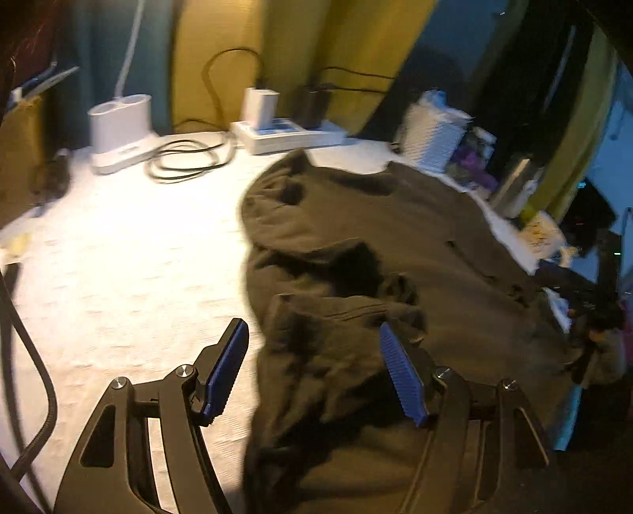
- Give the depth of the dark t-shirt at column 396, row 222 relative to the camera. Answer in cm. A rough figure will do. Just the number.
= 28
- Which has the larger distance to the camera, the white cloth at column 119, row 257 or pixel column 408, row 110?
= pixel column 408, row 110
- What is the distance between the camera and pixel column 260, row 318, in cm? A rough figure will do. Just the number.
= 15
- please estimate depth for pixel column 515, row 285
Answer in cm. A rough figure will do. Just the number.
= 27
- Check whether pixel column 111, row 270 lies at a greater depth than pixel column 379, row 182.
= no
